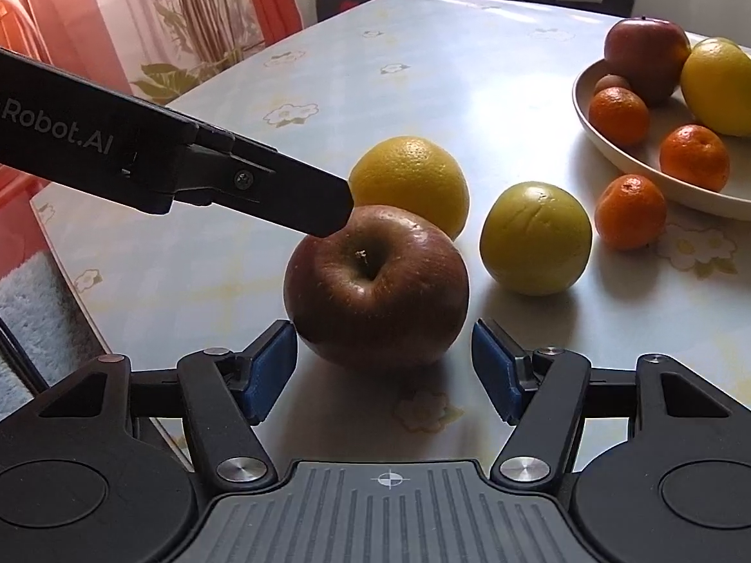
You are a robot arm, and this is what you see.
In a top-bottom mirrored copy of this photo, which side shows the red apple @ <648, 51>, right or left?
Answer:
right
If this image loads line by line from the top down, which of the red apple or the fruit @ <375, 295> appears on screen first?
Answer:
the red apple
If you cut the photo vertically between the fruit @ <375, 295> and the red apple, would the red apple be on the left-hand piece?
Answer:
no
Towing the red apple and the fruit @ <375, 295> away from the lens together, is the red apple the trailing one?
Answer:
no
